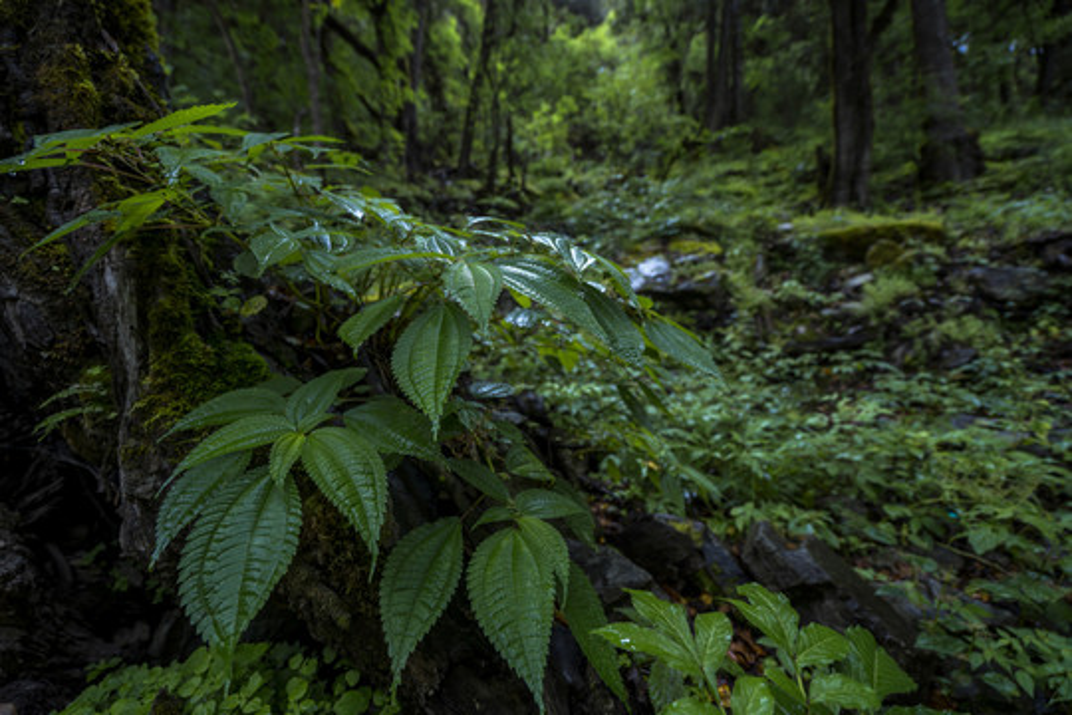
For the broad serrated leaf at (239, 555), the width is 7.0 centimeters.
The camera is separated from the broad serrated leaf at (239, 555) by 34.8 centimeters.
